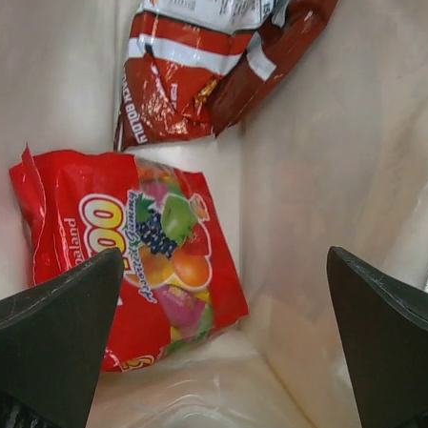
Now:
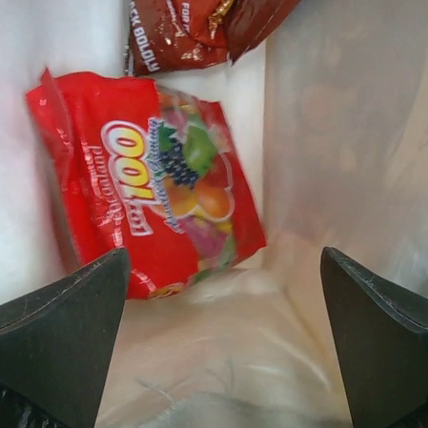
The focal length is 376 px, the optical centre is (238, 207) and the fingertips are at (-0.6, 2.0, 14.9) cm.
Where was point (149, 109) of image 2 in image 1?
[128, 181]
